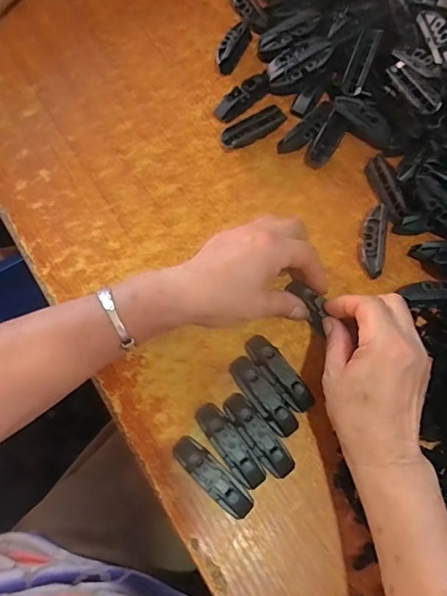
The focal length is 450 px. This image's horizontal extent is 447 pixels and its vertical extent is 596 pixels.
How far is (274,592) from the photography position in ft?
1.12

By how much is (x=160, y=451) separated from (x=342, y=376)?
15.8cm

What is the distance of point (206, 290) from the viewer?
341 mm

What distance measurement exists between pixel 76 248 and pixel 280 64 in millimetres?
286

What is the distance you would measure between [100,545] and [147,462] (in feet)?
0.33

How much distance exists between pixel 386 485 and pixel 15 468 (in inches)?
31.77

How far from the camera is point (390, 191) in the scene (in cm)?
44.6

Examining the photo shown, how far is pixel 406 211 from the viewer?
0.44m

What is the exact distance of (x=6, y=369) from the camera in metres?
0.29

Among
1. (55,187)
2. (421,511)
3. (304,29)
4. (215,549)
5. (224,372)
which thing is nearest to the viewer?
(421,511)

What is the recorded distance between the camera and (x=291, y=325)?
408mm

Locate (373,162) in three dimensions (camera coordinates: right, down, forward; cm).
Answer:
(15.2, -13.8, 46.1)

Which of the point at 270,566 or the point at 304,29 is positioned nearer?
the point at 270,566

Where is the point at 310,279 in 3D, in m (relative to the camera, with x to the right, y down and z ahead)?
(0.075, -0.016, 0.392)

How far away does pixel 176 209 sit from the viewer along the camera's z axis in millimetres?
438

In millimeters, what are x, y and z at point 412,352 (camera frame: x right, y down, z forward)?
(127, 37, 306)

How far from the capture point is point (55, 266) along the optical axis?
40.8 cm

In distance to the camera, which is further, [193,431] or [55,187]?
[55,187]

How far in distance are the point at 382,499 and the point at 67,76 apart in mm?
484

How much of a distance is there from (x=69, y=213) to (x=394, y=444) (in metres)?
0.34

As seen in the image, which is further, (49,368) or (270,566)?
(270,566)

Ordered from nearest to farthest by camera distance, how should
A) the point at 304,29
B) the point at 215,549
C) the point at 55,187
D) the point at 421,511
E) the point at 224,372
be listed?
1. the point at 421,511
2. the point at 215,549
3. the point at 224,372
4. the point at 55,187
5. the point at 304,29

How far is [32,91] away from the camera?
1.546 feet
